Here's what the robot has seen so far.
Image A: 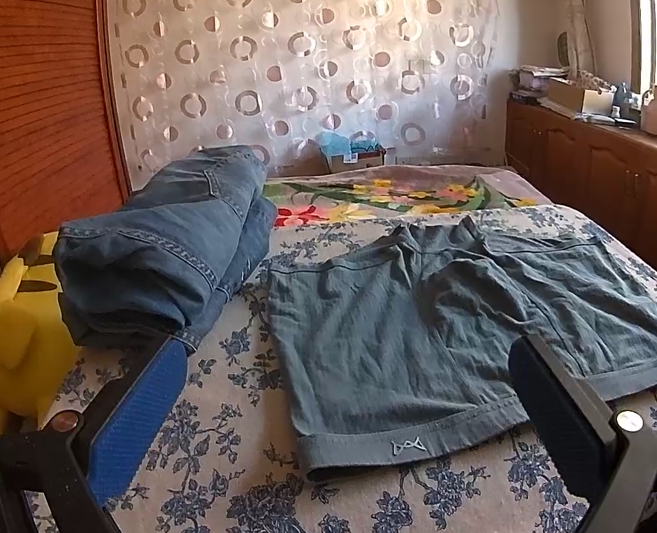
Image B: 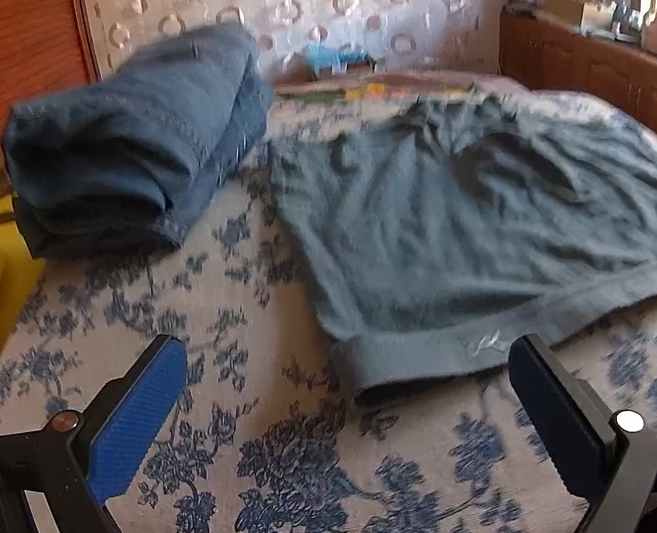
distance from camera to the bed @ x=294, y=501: 5.2 inches
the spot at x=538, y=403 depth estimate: 3.3 inches
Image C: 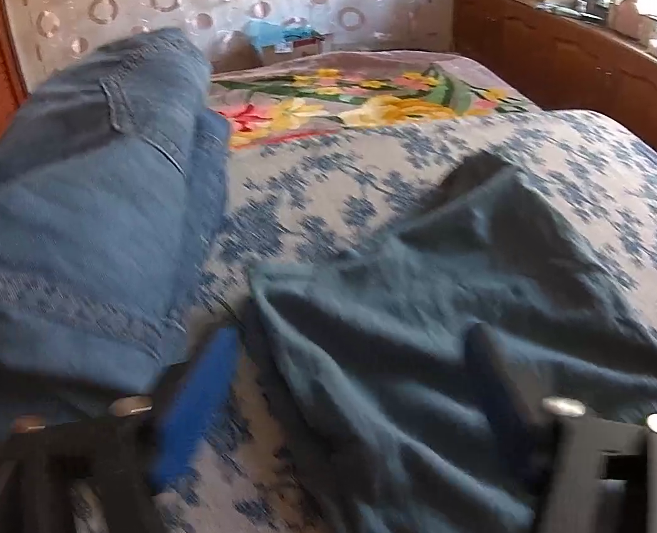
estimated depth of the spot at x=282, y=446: 6.4 inches
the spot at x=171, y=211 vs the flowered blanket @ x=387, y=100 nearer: The spot at x=171, y=211
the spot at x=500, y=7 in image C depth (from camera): 56.6 inches
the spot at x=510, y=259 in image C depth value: 8.5 inches
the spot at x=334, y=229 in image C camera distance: 10.0 inches
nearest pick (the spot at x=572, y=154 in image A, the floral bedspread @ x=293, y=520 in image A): The floral bedspread @ x=293, y=520 in image A
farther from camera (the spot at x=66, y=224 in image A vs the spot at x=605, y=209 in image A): The spot at x=605, y=209 in image A
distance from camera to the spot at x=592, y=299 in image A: 13.1 inches
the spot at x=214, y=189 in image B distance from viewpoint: 10.9 inches
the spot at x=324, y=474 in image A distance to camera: 8.8 inches
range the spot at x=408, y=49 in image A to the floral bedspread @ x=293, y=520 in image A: 85.8 inches
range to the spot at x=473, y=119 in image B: 13.6 inches
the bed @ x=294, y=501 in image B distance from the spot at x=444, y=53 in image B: 88.7 inches
